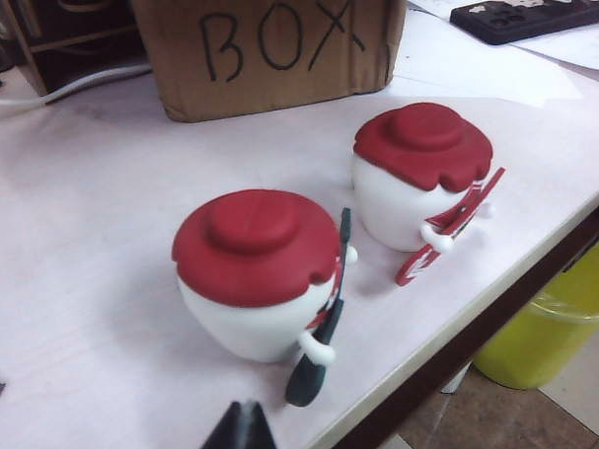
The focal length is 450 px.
**How big is the gap between the gripper tips and the red-capped dolls at (264, 271), in cm? Format: JSON**
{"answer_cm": 6.8}

